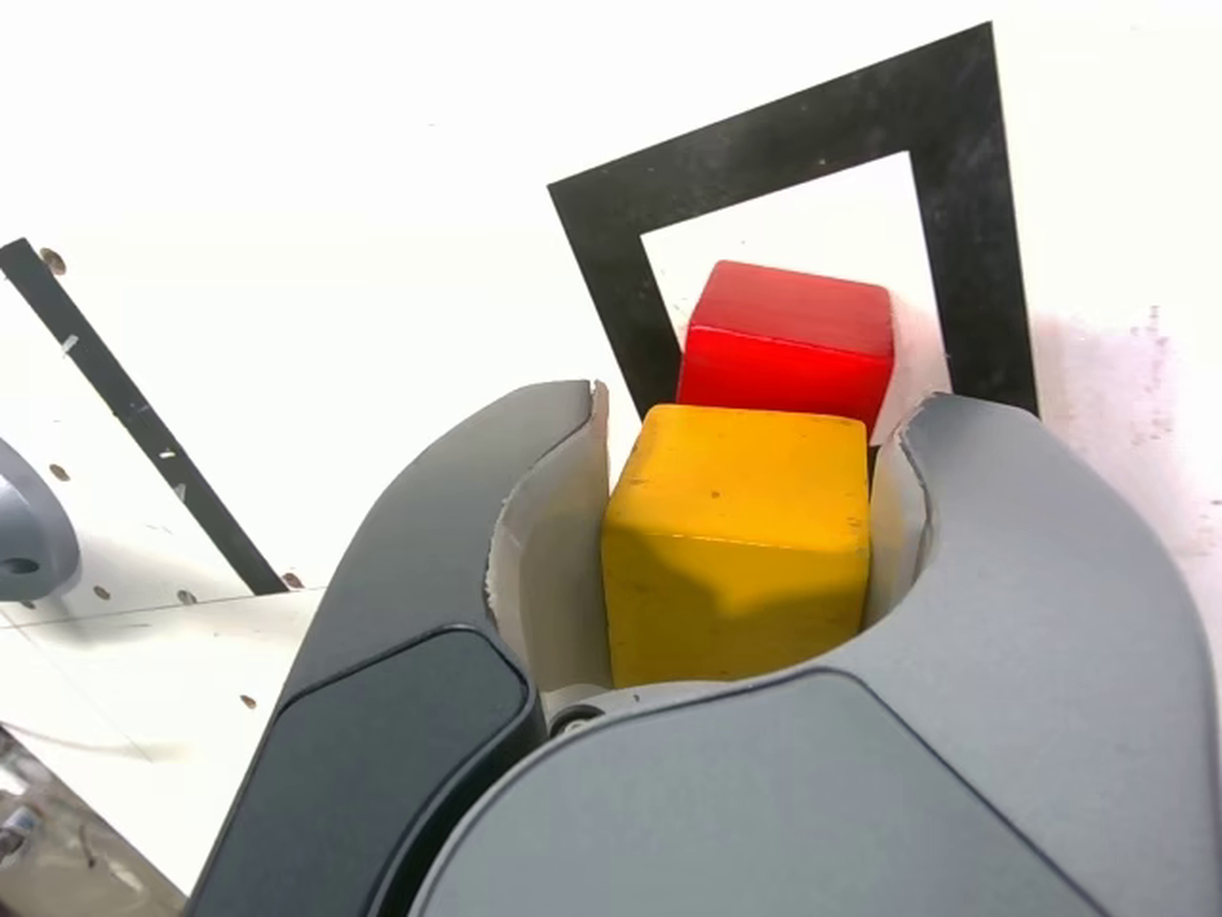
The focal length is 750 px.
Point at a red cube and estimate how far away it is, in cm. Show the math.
Location: (778, 339)
Endpoints: (688, 330), (892, 359)
Size in pixels = sqrt((892 - 688)**2 + (359 - 330)**2) = 206 px
Actual size ~ 3.9 cm
Distance from the camera = focal length * actual size / size in pixels = 750 * 3.9 / 206 = 14.2 cm
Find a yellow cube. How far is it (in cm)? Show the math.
Location: (736, 526)
Endpoints: (602, 546), (867, 546)
Size in pixels = 867 - 602 = 265 px
Actual size ~ 3.7 cm
Distance from the camera = focal length * actual size / size in pixels = 750 * 3.7 / 265 = 10.5 cm
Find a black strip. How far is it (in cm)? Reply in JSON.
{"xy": [104, 377], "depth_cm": 25.8}
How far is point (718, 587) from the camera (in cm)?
11.0
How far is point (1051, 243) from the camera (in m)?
0.157
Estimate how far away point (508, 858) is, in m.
0.053
